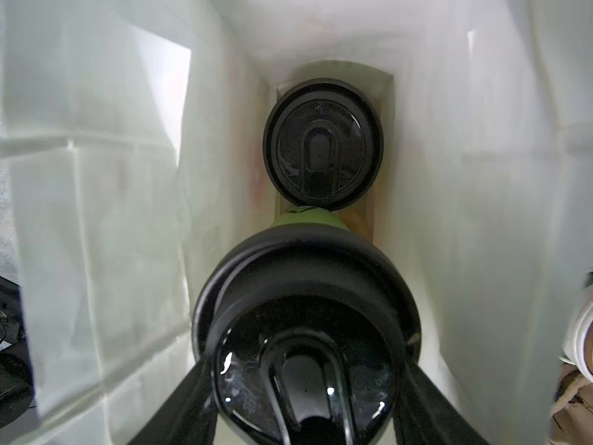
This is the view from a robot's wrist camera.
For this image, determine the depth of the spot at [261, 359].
0.077 m
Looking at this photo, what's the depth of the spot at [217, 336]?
0.077 m
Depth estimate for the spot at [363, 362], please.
0.077 m
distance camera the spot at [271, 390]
0.077 m
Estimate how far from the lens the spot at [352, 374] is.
0.078 m
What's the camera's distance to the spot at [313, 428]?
0.079 m
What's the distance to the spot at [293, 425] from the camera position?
0.079 m
